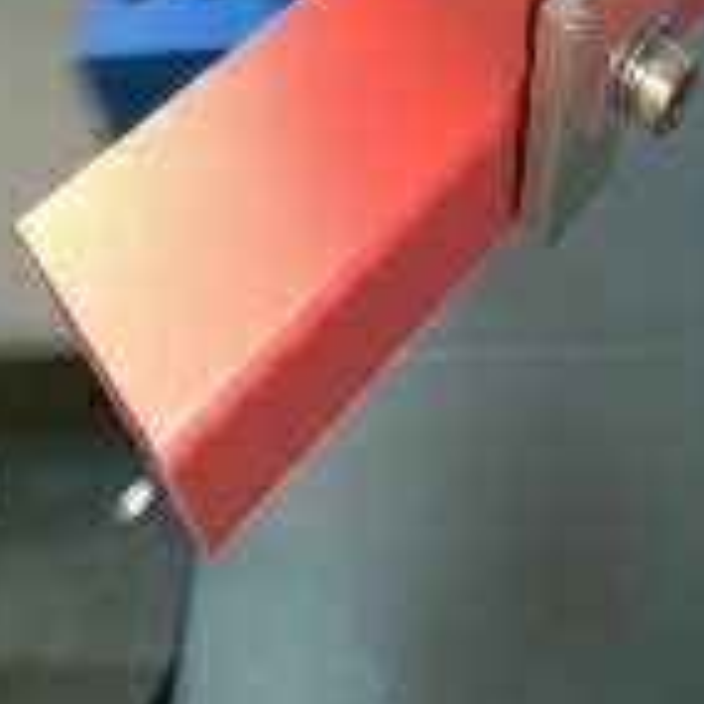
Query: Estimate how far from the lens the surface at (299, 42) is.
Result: Measured from the camera, the surface at (299, 42) is 13.2 centimetres away.
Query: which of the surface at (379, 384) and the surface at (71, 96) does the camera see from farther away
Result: Given the surface at (379, 384) and the surface at (71, 96), the farther one from the lens is the surface at (71, 96).
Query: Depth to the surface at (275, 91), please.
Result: The camera's distance to the surface at (275, 91) comes out to 12.8 centimetres.
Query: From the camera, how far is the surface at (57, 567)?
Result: The distance between the lens and the surface at (57, 567) is 32.2 centimetres.
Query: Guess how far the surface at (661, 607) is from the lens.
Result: The distance from the camera to the surface at (661, 607) is 28.7 centimetres.
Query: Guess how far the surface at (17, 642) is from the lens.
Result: Seen from the camera, the surface at (17, 642) lies at a depth of 31.3 centimetres.
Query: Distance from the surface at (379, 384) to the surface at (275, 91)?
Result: distance from the surface at (275, 91) to the surface at (379, 384) is roughly 21.6 centimetres
